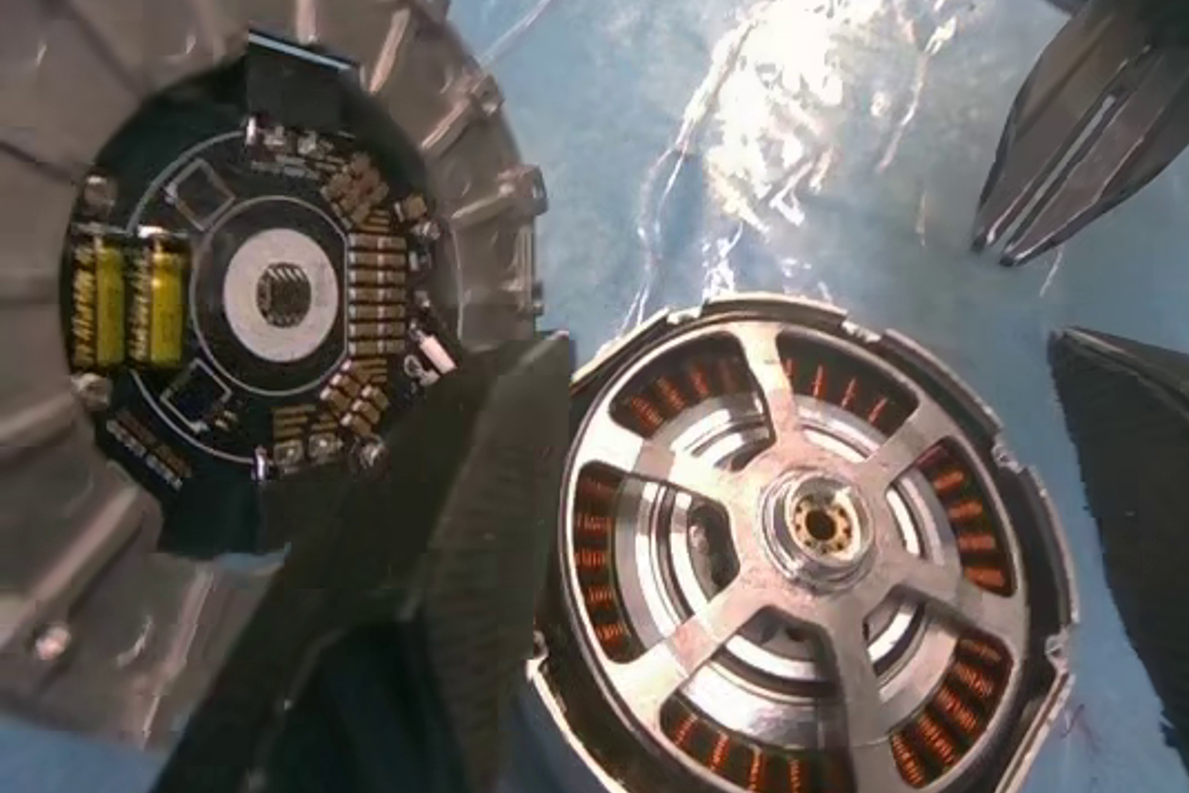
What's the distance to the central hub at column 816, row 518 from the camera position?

That's 14.1 cm.

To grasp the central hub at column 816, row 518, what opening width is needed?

It's about 1.7 cm across.

